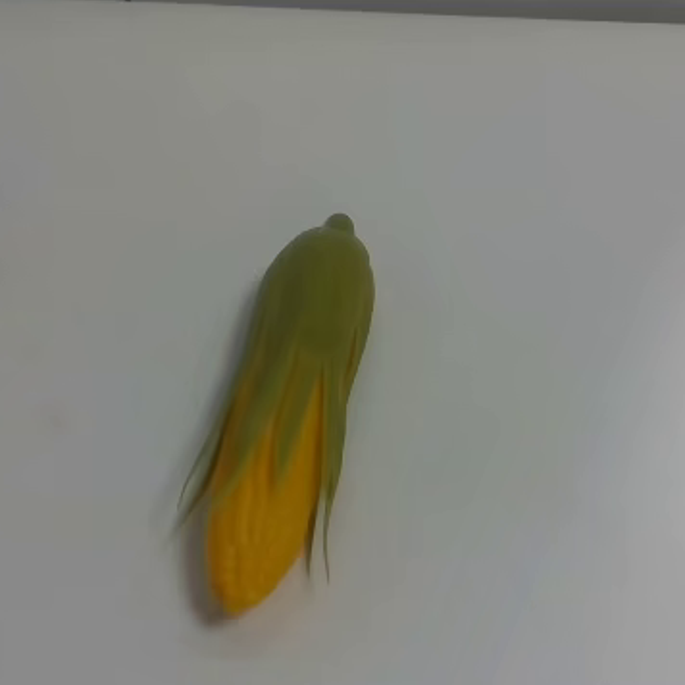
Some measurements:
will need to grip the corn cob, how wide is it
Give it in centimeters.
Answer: about 5 cm
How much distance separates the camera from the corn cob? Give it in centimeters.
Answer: about 43 cm
